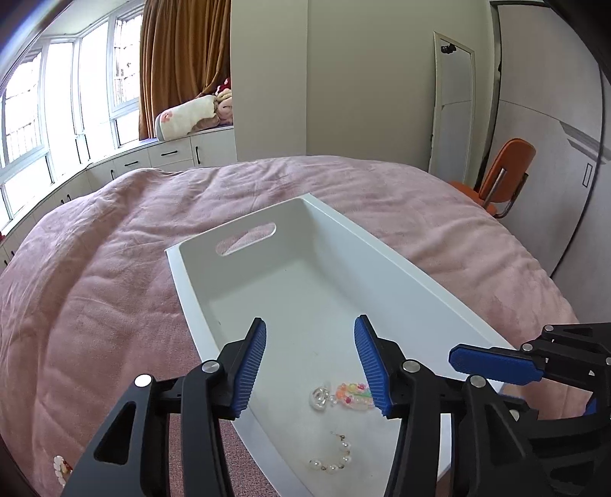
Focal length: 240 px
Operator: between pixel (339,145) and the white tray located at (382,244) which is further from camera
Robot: pixel (339,145)
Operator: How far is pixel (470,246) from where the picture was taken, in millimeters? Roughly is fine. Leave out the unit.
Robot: 351
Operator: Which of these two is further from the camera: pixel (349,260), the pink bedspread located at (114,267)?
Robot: pink bedspread located at (114,267)
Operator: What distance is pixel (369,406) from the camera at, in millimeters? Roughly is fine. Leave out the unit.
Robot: 190
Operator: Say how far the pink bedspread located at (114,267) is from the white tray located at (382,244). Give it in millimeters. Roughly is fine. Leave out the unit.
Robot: 399
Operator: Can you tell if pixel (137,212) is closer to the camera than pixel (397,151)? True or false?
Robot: true
